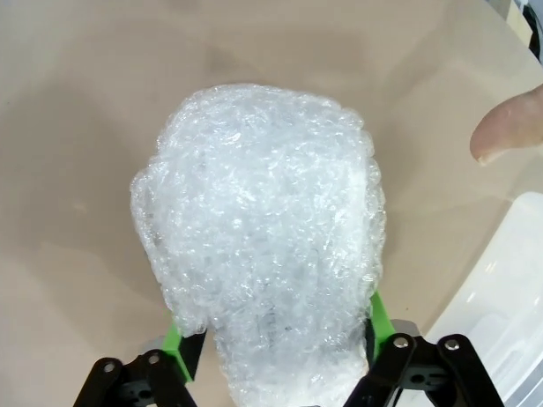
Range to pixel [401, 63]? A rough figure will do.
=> It's roughly 0.15 m from the lens.
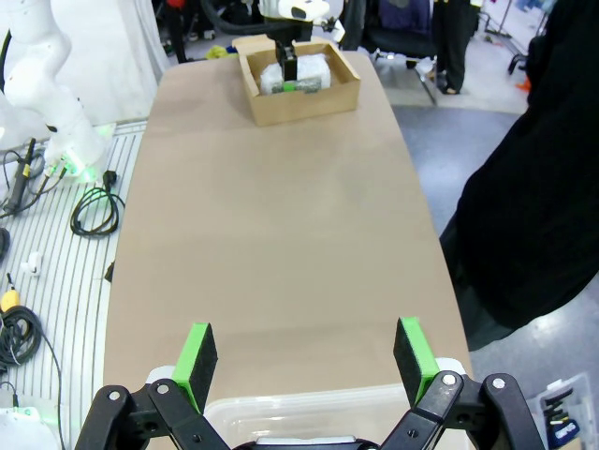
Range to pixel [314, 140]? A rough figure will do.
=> It's roughly 0.72 m from the lens.
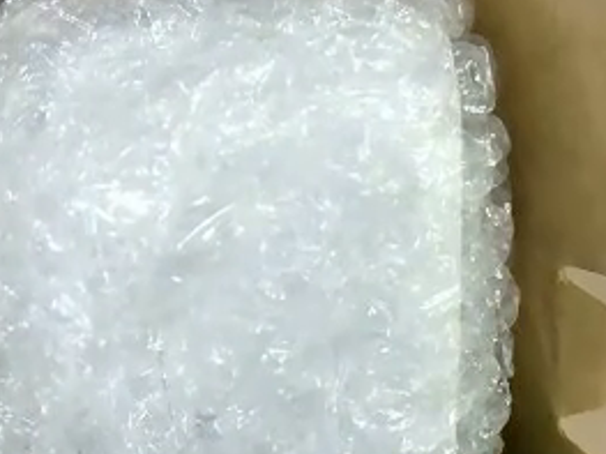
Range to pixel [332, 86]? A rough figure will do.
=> It's roughly 0.09 m from the lens.
